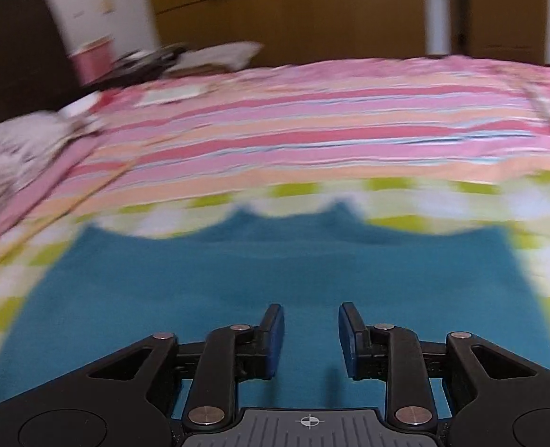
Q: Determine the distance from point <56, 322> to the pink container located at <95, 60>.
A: Around 135.0 centimeters.
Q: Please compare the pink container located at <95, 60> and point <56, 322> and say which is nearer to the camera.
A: Point <56, 322>.
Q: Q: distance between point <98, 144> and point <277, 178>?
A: Around 53.0 centimeters.
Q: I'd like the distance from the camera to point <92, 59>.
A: Around 119.4 centimeters.
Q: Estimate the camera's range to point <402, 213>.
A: Around 34.3 centimeters.
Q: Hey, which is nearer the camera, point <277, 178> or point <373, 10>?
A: Point <277, 178>.
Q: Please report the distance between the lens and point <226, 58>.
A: Around 118.2 centimeters.
